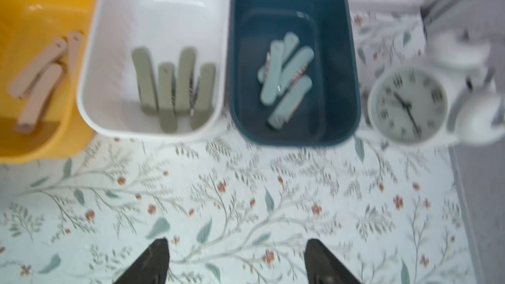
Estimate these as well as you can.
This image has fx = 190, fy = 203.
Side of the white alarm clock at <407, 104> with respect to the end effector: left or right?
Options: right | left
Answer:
right
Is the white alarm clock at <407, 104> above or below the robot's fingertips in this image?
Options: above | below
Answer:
above
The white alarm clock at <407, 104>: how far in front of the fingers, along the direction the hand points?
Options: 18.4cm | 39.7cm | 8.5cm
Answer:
18.4cm
